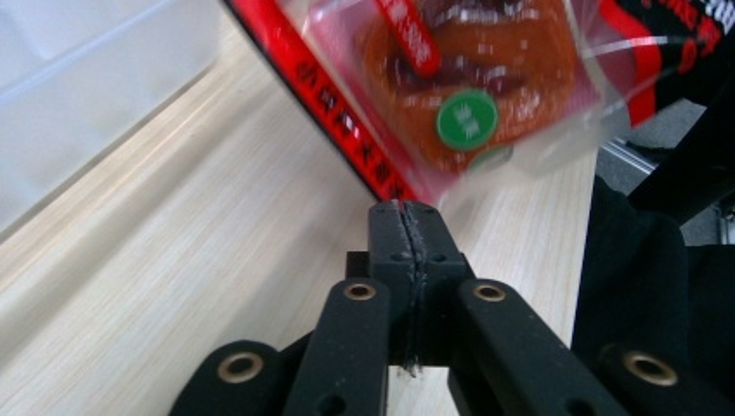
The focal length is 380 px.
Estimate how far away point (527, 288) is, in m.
0.17
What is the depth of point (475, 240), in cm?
17.1
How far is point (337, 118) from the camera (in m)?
0.12
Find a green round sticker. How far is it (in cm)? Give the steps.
Position in the image: (468, 111)
Edge pixels: (437, 120), (496, 120)
Size in pixels = 496 − 437 = 59 px
Actual size ≈ 1.9 cm
Distance from the camera = focal length × actual size ÷ size in pixels = 380 × 1.9 ÷ 59 = 12.2 cm
